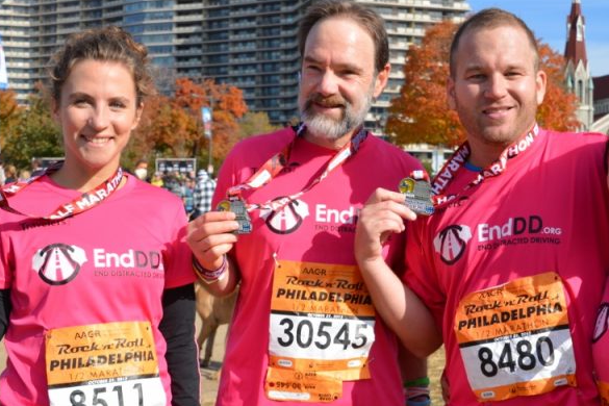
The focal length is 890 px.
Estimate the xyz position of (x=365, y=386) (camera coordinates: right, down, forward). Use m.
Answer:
(0.20, 0.60, 2.90)

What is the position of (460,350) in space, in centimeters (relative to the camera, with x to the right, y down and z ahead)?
(49, 47, 278)

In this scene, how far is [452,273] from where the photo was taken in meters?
2.85

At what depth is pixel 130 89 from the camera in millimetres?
2924

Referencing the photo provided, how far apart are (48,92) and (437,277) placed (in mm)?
1436

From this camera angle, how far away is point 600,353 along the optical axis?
102 inches

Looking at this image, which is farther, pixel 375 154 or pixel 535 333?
pixel 375 154

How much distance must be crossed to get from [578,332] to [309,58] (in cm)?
129

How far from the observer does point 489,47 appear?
286 centimetres

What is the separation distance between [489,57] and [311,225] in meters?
0.80

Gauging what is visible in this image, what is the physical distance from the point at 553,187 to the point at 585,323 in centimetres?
44

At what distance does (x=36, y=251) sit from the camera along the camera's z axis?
273 cm

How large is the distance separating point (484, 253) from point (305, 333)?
0.63 meters

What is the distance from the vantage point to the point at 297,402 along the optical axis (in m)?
2.88

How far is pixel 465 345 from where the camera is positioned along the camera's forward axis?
2.75 meters

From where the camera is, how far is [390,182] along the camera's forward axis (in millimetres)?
3129

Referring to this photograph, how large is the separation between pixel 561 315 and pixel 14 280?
65.6 inches

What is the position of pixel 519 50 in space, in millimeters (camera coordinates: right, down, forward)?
(698, -494, 2848)

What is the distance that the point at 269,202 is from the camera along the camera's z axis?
3.00 metres
